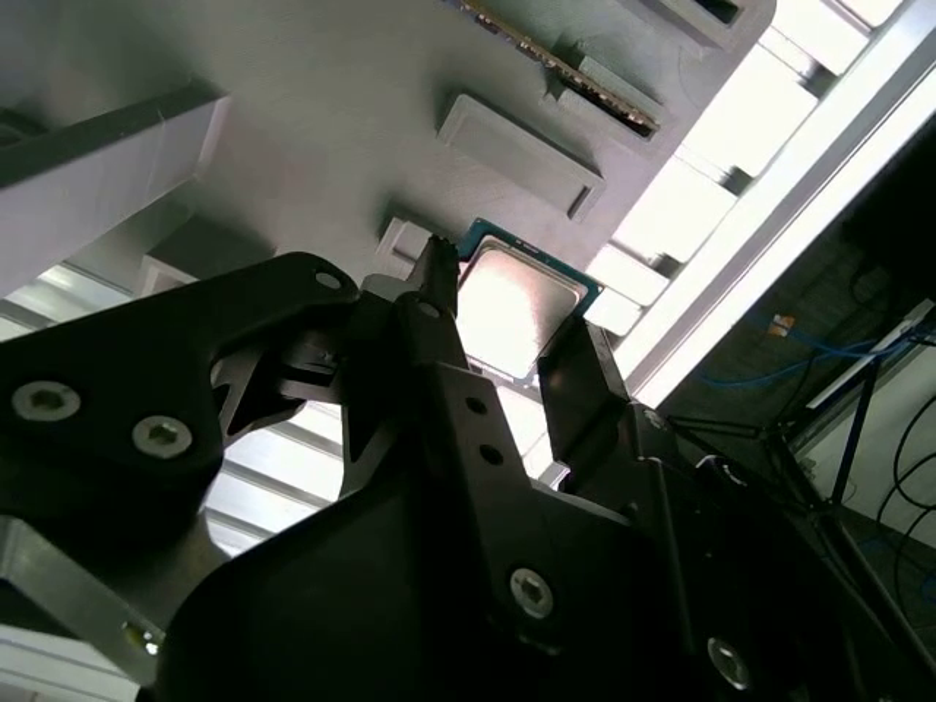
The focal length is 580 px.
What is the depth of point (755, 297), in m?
0.239
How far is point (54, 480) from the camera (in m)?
0.063
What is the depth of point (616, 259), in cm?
23.1
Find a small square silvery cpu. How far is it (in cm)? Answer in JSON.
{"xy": [518, 293], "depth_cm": 14.9}
